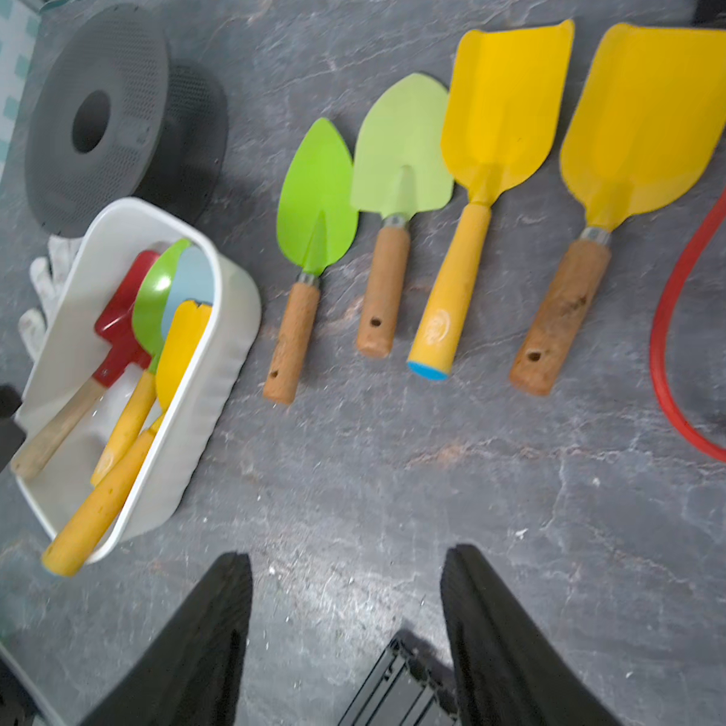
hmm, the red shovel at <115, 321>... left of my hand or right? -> left
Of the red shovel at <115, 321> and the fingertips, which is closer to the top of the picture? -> the red shovel at <115, 321>
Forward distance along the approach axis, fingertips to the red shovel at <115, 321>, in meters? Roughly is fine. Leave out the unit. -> 0.27
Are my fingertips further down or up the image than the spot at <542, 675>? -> up
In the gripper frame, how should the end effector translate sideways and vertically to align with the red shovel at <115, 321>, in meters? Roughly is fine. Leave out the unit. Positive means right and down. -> (-0.21, 0.05)
